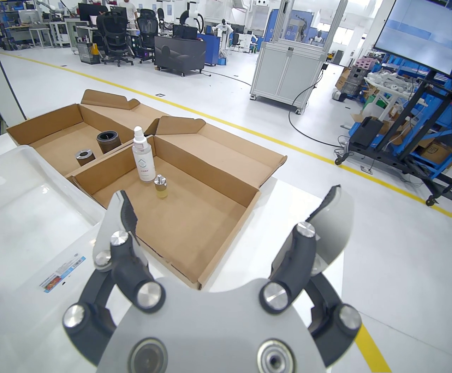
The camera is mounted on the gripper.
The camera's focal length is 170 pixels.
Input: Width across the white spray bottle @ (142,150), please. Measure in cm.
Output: 4 centimetres.
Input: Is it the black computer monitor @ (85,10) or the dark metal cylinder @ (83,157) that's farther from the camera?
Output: The black computer monitor.
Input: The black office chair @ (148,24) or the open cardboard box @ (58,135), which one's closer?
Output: The open cardboard box.
